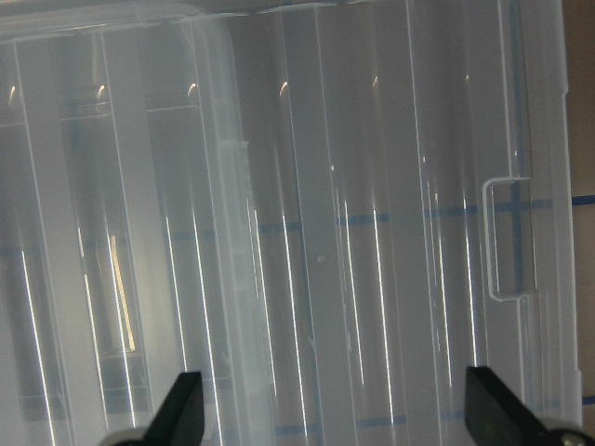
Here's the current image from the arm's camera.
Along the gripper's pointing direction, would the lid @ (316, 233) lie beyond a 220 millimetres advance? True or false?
true
